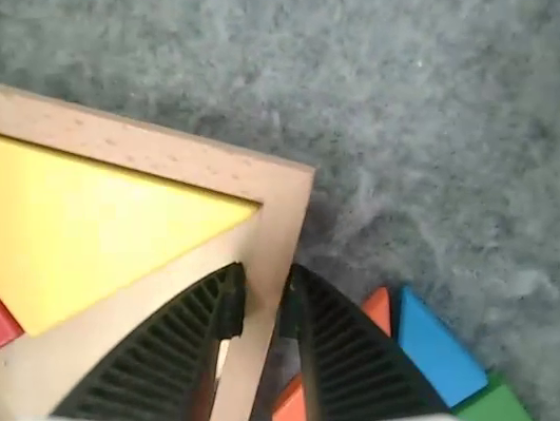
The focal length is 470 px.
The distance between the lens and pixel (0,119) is 4 in.
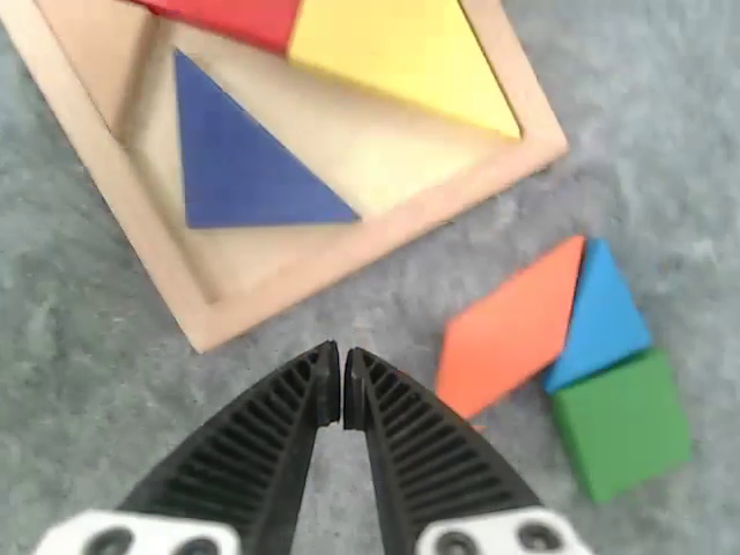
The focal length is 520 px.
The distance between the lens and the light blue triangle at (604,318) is 6 in.
